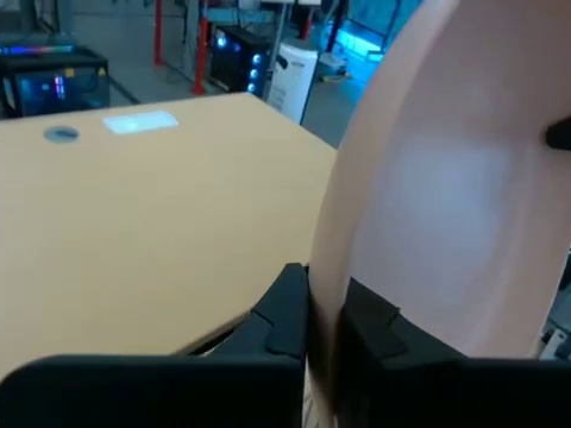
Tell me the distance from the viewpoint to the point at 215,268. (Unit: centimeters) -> 67.0
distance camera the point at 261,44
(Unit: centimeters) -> 316.4
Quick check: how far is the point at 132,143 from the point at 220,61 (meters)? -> 2.770
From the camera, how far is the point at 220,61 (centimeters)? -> 343.2
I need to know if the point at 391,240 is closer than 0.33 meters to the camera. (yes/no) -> Yes.
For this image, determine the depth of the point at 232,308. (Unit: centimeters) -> 61.0
